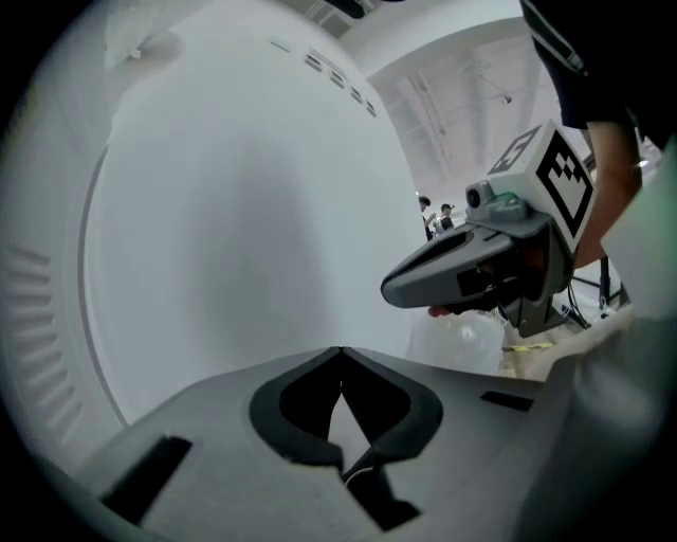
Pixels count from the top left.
> What depth does the camera see the spot at x=407, y=147 at? Measure in centimetres.
328.1 cm.
> Is the spot at x=402, y=344 more in the foreground than the spot at x=398, y=138?
Yep.
> For this image, is the camera closer to the spot at x=217, y=364 or not, when compared with the spot at x=348, y=174?
Yep.
> Say whether the spot at x=444, y=281 is located less than 22 cm from the camera that shot this.
Yep.
